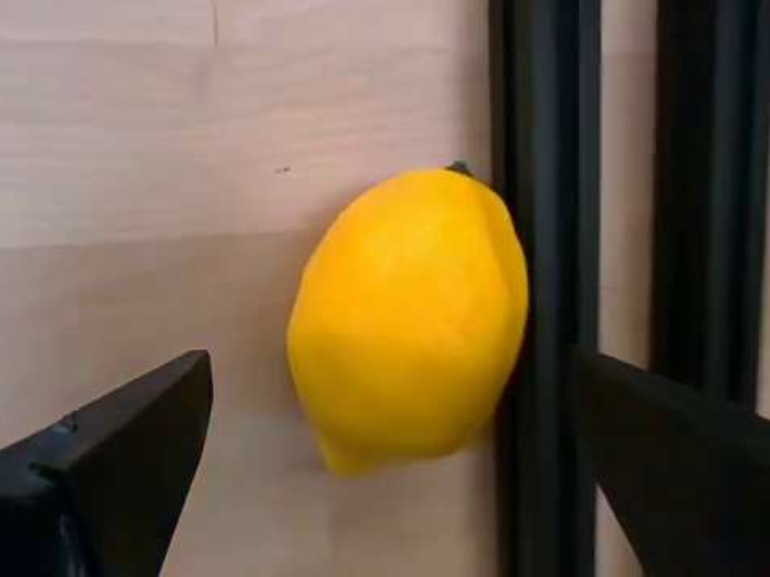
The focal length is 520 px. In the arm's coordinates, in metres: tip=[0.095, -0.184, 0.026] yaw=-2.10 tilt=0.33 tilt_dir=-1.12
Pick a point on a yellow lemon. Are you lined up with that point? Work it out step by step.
Yellow lemon: pixel (408, 321)
Spot straight below the gripper: (385, 377)
Gap right in the image ≈ 0.003 m
Gap up in the image ≈ 0.013 m
Image right, in the arm's axes = (cos(yaw), sin(yaw)) = (cos(-2.10), sin(-2.10)) = (-0.505, -0.863)
Image up, in the arm's axes = (-sin(yaw), cos(yaw)) = (0.863, -0.505)
Move = gap right × image right + gap up × image up = 0.003 × (-0.505, -0.863) + 0.013 × (0.863, -0.505) = (0.010, -0.009) m
Goal = tip + move = (0.095, -0.184) + (0.010, -0.009) = (0.105, -0.193) m
Distance to move = √(0.010² + (-0.009)²) = 0.013 m
Lined up (within 0.02 m)? 0.013 < 0.02, so yes
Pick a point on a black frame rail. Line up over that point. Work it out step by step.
Black frame rail: pixel (538, 191)
Spot straight below the gripper: (385, 377)
Gap right in the image ≈ 0.049 m
Gap up in the image ≈ 0.043 m
Image right, in the arm's axes = (cos(yaw), sin(yaw)) = (cos(-2.10), sin(-2.10)) = (-0.505, -0.863)
Image up, in the arm's axes = (-sin(yaw), cos(yaw)) = (0.863, -0.505)
Move = gap right × image right + gap up × image up = 0.049 × (-0.505, -0.863) + 0.043 × (0.863, -0.505) = (0.012, -0.064) m
Goal = tip + move = (0.095, -0.184) + (0.012, -0.064) = (0.107, -0.248) m
Distance to move = √(0.012² + (-0.064)²) = 0.065 m
Already lined up (within 0.02 m)? 0.065 ≥ 0.02, so no
